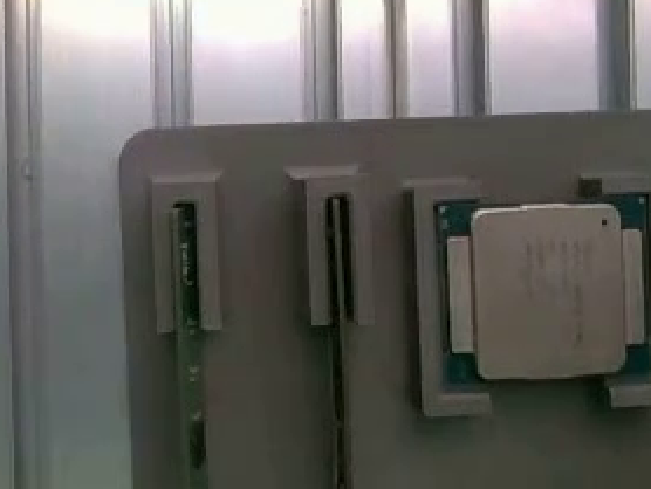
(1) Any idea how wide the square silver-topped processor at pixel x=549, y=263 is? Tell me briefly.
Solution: 1.5 in, roughly.
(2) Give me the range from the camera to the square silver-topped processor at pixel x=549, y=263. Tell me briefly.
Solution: It's about 8.9 in away.
